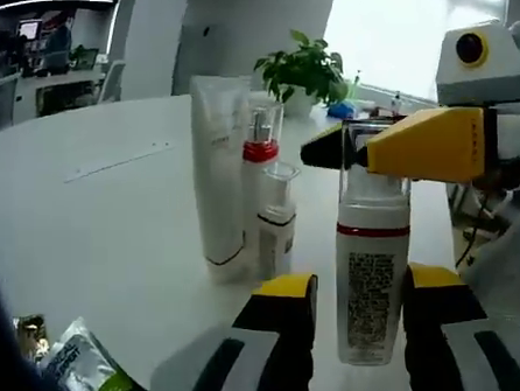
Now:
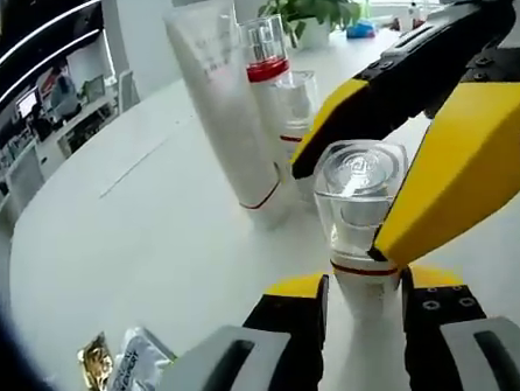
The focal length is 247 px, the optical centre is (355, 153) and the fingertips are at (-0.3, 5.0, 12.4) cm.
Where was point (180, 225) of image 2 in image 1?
[140, 248]
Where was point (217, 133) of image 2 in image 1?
[204, 193]
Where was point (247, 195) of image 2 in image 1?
[213, 252]
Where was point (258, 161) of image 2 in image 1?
[230, 226]
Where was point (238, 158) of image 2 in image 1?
[215, 218]
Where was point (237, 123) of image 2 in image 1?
[223, 189]
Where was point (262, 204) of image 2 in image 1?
[224, 263]
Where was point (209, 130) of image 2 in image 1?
[198, 187]
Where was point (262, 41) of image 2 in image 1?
[263, 126]
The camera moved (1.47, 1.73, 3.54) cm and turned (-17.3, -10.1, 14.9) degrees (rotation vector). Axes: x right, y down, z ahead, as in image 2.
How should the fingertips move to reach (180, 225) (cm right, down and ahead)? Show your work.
Same point in image 1: (140, 248)
Lens distortion: too large to triangulate
Depth ≈ 20.8 cm
Right of the camera ≈ -18.9 cm
Down from the camera ≈ 7.8 cm
From the fingertips = (right, down, depth) - fingertips = (-18.9, 7.8, 20.8) - (-0.3, 5.0, 12.4) = (-18.6, 2.8, 8.4) cm
If I closed now, would that point be between the fingertips? no
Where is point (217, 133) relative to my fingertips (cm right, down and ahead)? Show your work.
Same point in image 1: (204, 193)
Lens distortion: large, but it has little effect on this depth
With the camera's turn undone = (204, 193) rotated by (17.3, 10.1, -14.9) degrees = (265, 147)
Shift in x = 265 - 217 = 48 px
Pixels from centre = 265 - 355 = -90 px
Depth = (focal length * move right - pixels from centre * move ahead) / shift = (247 * 1.47 - (-90) * 3.54) / 48 = (363.09 - (-318.6)) / 48 = 681.69 / 48 = 14.2 cm
Right of the camera ≈ -8.9 cm
Down from the camera ≈ -1.3 cm
From the fingertips = (right, down, depth) - fingertips = (-8.9, -1.3, 14.2) - (-0.3, 5.0, 12.4) = (-8.6, -6.3, 1.8) cm
If I closed now, would that point be between the fingertips? no
